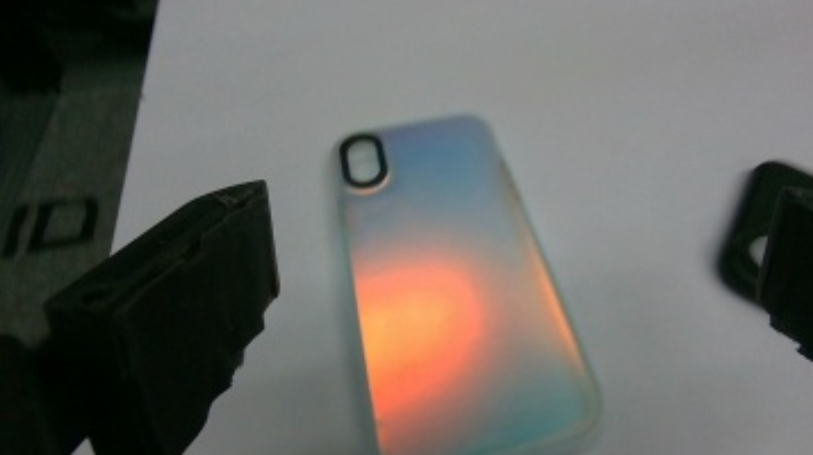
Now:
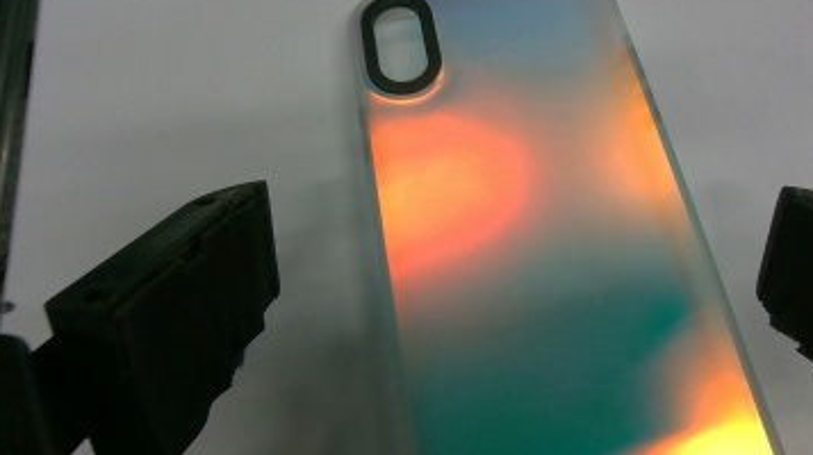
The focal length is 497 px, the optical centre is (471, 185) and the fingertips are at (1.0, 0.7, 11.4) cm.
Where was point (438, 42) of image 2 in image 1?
[386, 158]
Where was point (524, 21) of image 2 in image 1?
[440, 147]
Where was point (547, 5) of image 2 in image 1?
[454, 139]
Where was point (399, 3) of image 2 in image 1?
[363, 137]
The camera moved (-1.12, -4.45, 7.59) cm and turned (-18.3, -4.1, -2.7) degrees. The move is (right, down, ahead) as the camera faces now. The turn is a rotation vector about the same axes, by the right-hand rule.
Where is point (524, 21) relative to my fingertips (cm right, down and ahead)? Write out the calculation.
Match in image 1: (440, 147)
Lens distortion: small
Without the rotation = (440, 147) rotated by (18.3, 4.1, 2.7) degrees = (481, -23)
Parallax in y = -23 - 21 = -44 px
Pixels from centre = -23 - 185 = -208 px
Depth = (focal length · move down - pixels from centre · move ahead) / parallax = (497 · (-4.45) - (-208) · 7.59) / (-44) = (-2211.65 - (-1578.72)) / (-44) = -632.93 / (-44) = 14.4 cm
Right of the camera = (x - centre x) · depth / focal length = (524 - 471) · 14.4 / 497 = 1.5 cm
Down from the camera = (y - centre y) · depth / focal length = (21 - 185) · 14.4 / 497 = -4.8 cm
From the fingertips = (right, down, depth) - fingertips = (1.5, -4.8, 14.4) - (1.0, 0.7, 11.4) = (0.5, -5.5, 3.0) cm
Is that point where the fingertips would close? no
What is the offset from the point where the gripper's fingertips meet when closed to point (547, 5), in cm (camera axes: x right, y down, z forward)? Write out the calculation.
Match in image 1: (454, 139)
Lens distortion: small
Without the rotation = (454, 139) rotated by (18.3, 4.1, 2.7) degrees = (496, -32)
Parallax in x = 496 - 547 = -51 px
Pixels from centre = 496 - 471 = 25 px
Depth = (focal length · move right - pixels from centre · move ahead) / parallax = (497 · (-1.12) - 25 · 7.59) / (-51) = (-556.64 - 189.75) / (-51) = -746.39 / (-51) = 14.6 cm
Right of the camera = (x - centre x) · depth / focal length = (547 - 471) · 14.6 / 497 = 2.2 cm
Down from the camera = (y - centre y) · depth / focal length = (5 - 185) · 14.6 / 497 = -5.3 cm
From the fingertips = (right, down, depth) - fingertips = (2.2, -5.3, 14.6) - (1.0, 0.7, 11.4) = (1.2, -6.0, 3.2) cm
Is that point where the fingertips would close? no
